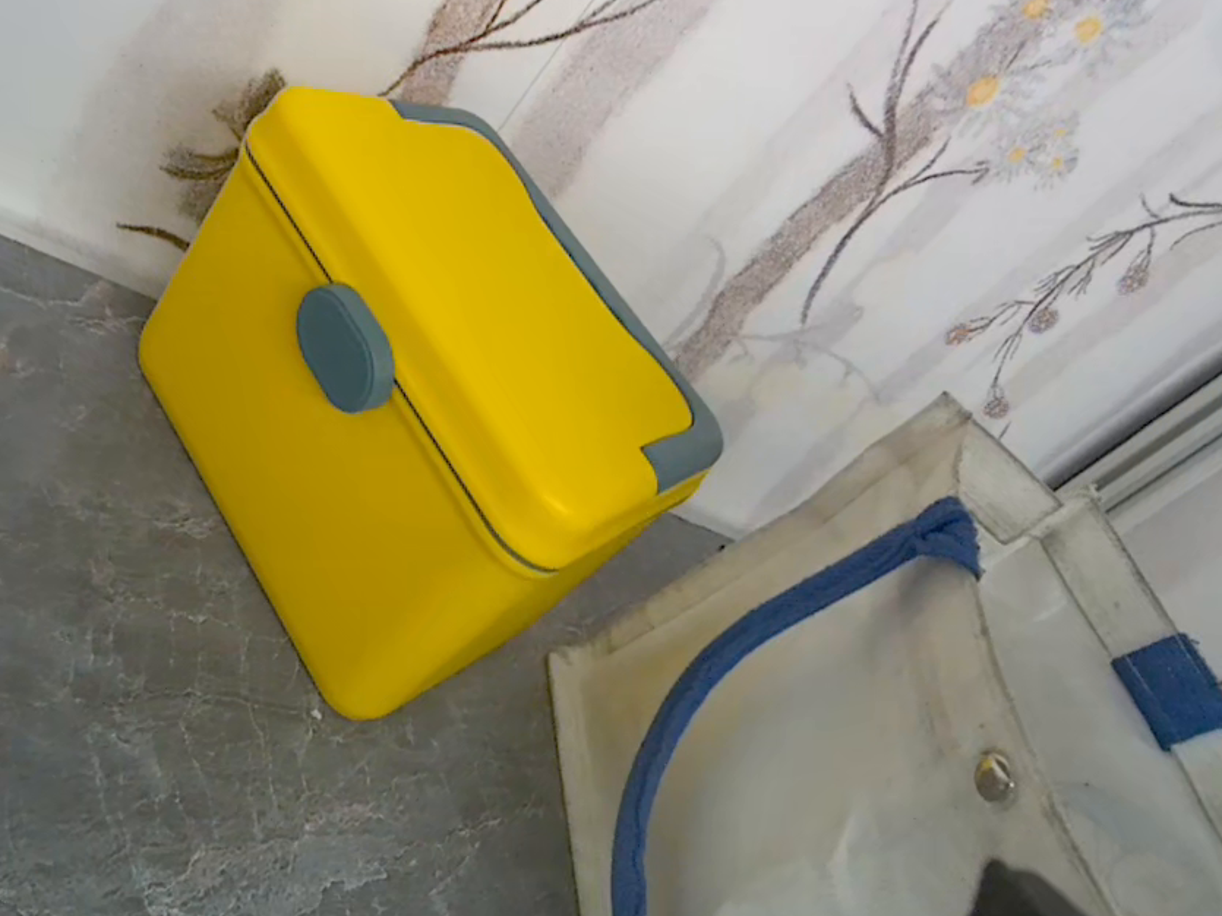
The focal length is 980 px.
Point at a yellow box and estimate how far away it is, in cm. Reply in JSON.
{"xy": [429, 407], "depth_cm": 35.0}
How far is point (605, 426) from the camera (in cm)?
38.1
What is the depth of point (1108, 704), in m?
0.404
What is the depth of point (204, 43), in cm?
46.7
